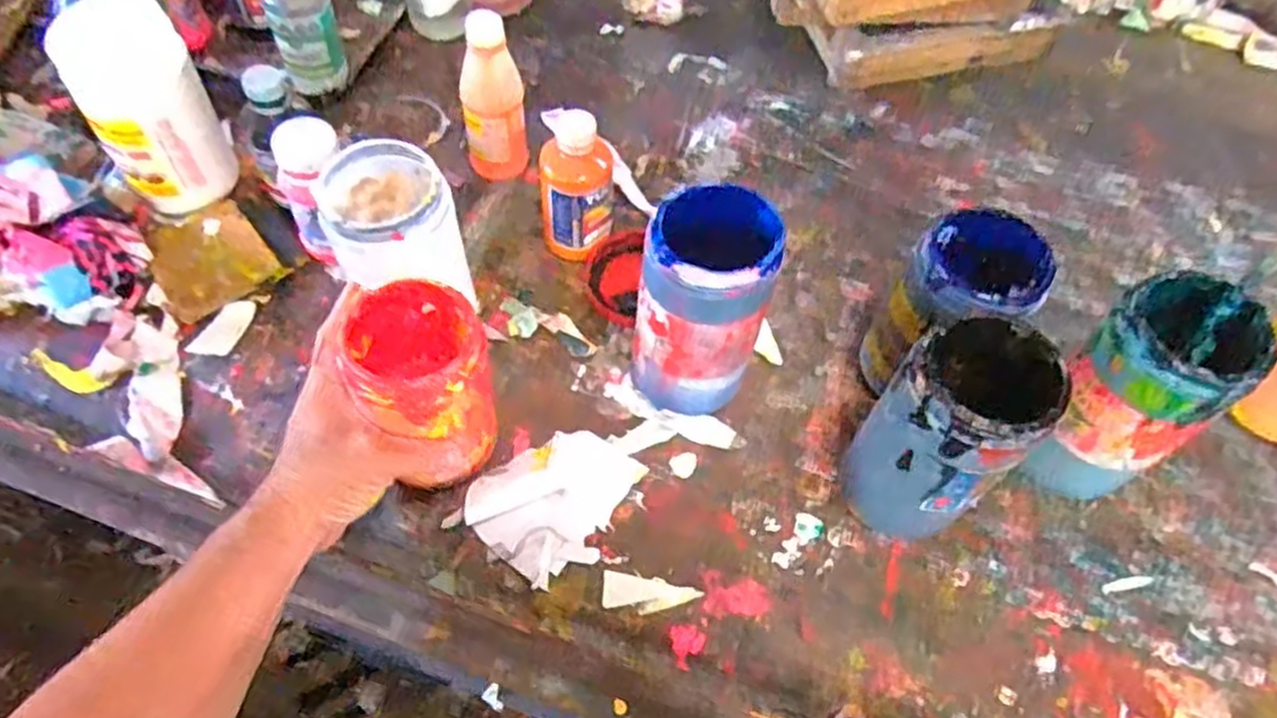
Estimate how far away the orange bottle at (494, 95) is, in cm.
70.0
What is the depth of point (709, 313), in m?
0.54
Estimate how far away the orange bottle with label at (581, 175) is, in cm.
66.5
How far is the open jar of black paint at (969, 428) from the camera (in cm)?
54.2
